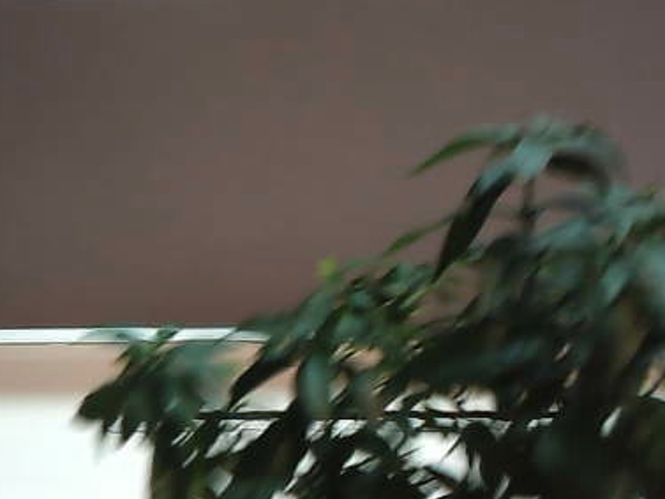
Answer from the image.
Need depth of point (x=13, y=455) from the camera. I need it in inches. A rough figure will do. 25 inches.
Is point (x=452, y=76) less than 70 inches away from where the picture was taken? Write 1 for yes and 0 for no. 1
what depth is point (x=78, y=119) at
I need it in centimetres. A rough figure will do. 74 centimetres.
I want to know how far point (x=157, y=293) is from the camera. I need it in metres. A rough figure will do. 0.81 metres.
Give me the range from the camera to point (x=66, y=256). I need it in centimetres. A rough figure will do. 79 centimetres.
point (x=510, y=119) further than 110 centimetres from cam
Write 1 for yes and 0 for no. 0
